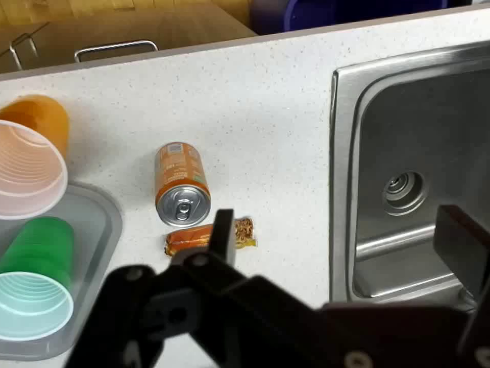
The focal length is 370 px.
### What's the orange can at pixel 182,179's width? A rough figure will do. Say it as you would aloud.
Five centimetres

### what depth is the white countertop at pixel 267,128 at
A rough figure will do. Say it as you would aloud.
Forty-eight centimetres

